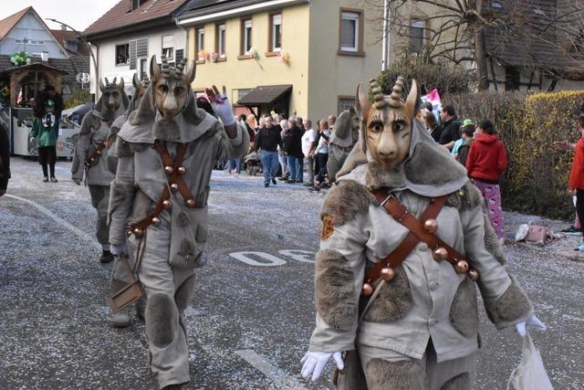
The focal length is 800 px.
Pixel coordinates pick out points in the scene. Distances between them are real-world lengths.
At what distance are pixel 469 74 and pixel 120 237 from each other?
20941mm

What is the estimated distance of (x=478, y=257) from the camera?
3.37m

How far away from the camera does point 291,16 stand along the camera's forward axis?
97.1 ft

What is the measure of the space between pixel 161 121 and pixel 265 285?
3385 millimetres

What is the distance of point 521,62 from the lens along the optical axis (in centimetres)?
3080

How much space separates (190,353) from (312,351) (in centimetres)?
279

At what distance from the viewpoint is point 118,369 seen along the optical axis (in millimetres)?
5418

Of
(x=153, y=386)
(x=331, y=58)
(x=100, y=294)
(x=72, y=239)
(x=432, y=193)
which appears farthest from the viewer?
(x=331, y=58)

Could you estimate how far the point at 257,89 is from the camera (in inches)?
1239

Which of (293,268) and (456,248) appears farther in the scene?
(293,268)

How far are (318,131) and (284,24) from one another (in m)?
10.7

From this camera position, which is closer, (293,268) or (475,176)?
(293,268)

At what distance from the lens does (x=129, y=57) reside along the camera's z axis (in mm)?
42594

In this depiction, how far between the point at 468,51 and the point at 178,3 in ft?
46.0

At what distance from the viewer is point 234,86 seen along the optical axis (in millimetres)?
33312

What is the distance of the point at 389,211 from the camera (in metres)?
3.24

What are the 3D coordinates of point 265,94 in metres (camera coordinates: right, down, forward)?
(-1.04, -3.87, 30.73)

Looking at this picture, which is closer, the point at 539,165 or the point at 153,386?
the point at 153,386

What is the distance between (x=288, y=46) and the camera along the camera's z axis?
29.9 meters

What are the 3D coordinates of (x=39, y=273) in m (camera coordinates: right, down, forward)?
(-2.71, 0.84, 8.56)

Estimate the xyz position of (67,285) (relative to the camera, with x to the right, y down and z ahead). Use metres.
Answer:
(-2.26, 0.91, 8.01)

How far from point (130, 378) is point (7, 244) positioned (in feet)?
18.9

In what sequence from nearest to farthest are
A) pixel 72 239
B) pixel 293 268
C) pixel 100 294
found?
pixel 100 294 → pixel 293 268 → pixel 72 239
